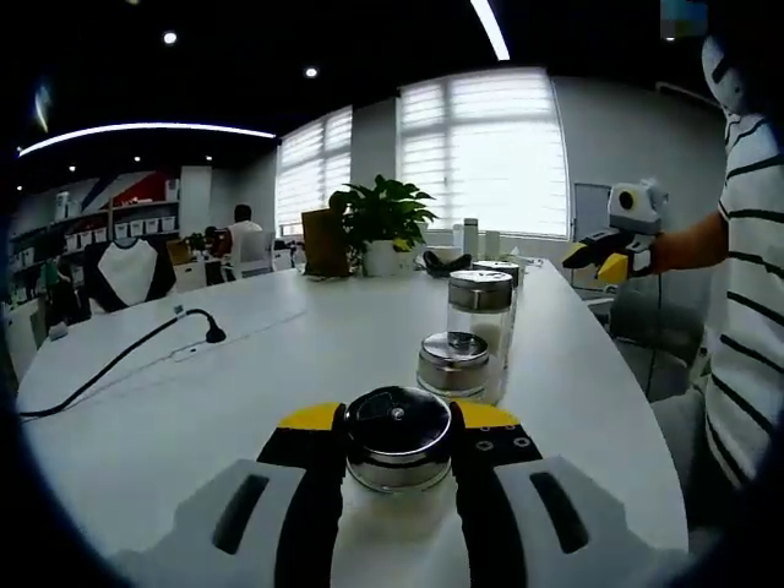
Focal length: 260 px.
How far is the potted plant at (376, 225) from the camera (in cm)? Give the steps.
Actual span ≈ 29.9 cm
Endpoints: (347, 238), (426, 205)
Span in pixels = √((426 - 347)² + (238 - 205)²) = 86 px
Distance = focal length × actual span / span in pixels = 260 × 29.9 / 86 = 90.4 cm
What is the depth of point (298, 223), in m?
3.56
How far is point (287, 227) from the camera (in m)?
3.70
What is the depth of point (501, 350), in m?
0.20
